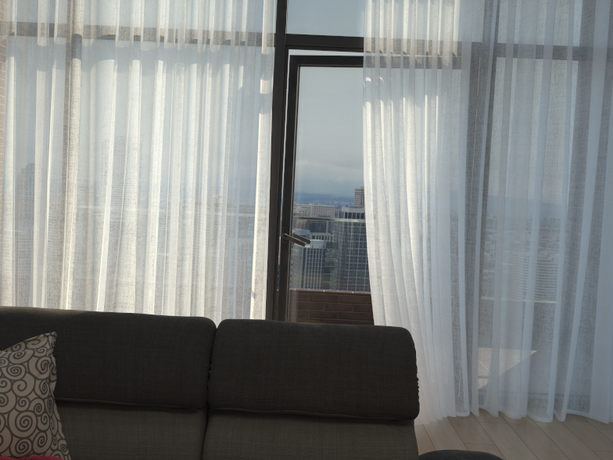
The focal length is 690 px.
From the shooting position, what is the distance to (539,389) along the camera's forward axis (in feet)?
12.4

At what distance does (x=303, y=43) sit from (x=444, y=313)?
1.68m

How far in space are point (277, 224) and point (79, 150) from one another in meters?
1.17

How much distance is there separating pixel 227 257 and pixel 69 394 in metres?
1.72

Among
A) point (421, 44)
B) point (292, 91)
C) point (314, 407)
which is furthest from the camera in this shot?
point (292, 91)

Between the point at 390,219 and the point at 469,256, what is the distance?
1.64 ft

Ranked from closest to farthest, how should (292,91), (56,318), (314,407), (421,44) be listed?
1. (314,407)
2. (56,318)
3. (421,44)
4. (292,91)

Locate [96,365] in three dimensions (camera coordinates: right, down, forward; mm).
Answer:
(-644, 416, 2117)

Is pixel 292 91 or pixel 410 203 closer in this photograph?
pixel 410 203

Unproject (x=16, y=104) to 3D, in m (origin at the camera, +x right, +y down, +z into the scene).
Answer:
(-1.56, -0.67, 3.65)

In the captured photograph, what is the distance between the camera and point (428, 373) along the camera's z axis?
141 inches

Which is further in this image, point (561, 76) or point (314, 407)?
point (561, 76)

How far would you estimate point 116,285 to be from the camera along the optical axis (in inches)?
151

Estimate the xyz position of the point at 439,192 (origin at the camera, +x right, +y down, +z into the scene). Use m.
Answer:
(0.71, -0.20, 3.70)

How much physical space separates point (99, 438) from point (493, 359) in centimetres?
238

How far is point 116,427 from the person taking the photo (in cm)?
208

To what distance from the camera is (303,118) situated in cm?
416

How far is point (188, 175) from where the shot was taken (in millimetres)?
3825

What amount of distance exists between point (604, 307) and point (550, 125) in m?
1.01

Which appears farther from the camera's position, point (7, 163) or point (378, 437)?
point (7, 163)

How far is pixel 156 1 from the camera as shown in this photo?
3.64 metres

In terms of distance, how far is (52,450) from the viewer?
6.46ft

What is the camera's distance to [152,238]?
3.86 metres
